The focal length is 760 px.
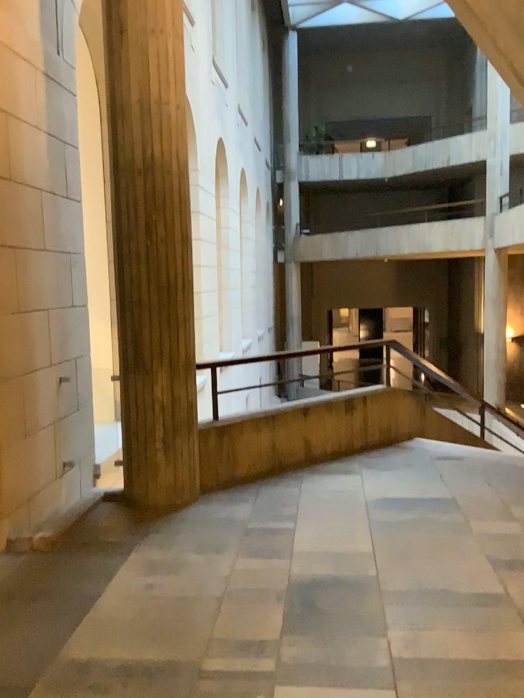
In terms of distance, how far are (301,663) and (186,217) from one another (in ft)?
9.75

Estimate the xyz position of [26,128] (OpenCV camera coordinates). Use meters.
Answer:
(-1.40, -1.31, 4.52)

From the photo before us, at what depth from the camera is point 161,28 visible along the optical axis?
489cm

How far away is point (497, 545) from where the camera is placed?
166 inches

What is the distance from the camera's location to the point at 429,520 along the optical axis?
15.3 feet

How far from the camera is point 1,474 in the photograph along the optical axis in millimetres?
4312

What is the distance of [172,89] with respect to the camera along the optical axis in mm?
4887

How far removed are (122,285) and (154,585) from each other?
203cm

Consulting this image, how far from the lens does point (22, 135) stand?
4.50m

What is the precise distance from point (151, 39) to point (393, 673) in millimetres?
4003

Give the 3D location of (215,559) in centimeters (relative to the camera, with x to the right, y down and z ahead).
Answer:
(-25, 115, 411)

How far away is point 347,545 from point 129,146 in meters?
2.86

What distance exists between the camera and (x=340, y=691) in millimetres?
2799

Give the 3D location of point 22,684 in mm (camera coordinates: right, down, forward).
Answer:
(-913, 1282, 2881)

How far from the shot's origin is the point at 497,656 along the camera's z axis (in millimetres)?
3017

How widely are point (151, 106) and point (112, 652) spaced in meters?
3.35

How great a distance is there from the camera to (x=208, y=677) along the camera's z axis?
2917mm
